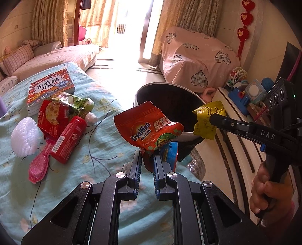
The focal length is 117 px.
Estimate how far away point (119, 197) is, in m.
0.065
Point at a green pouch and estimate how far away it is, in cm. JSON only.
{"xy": [79, 102], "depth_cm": 23.3}
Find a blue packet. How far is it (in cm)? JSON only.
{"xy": [170, 154], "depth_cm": 12.8}
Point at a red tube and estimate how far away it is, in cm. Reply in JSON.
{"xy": [69, 138], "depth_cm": 16.5}
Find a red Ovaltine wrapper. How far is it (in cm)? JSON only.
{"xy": [148, 129], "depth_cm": 11.6}
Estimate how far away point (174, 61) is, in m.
1.111
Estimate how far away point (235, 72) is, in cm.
85.5
